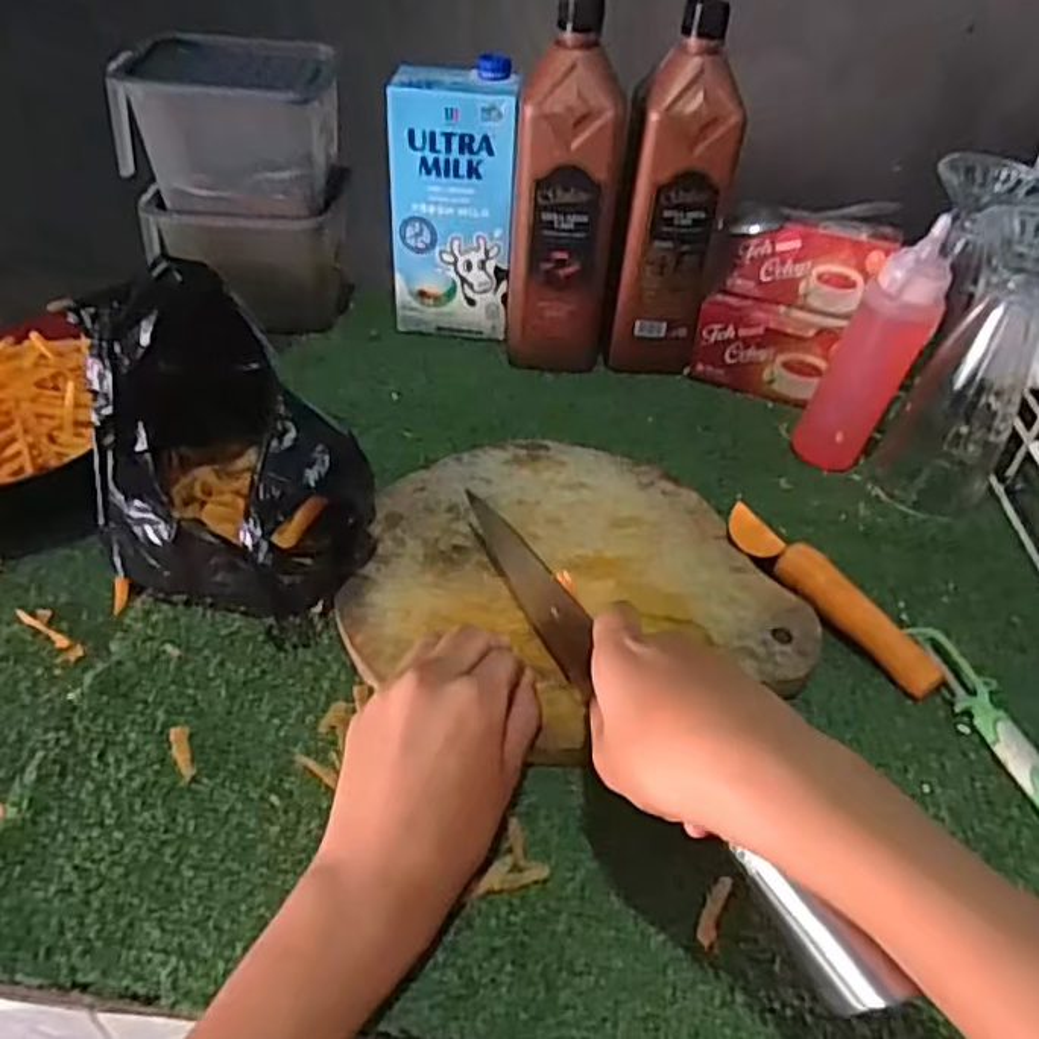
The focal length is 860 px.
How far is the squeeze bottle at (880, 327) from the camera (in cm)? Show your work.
Opposite edges: (949, 215), (817, 468)
Physical size ≈ 19.3 cm
Size in the image = √((949 - 817)² + (468 - 215)²) = 285 px
Depth = focal length · physical size / size in the image = 860 · 19.3 / 285 = 58.2 cm
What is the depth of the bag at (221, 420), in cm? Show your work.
Opposite edges: (209, 267), (209, 606)
Physical size ≈ 18.4 cm
Size in the image = 606 - 267 = 339 px
Depth = focal length · physical size / size in the image = 860 · 18.4 / 339 = 46.7 cm
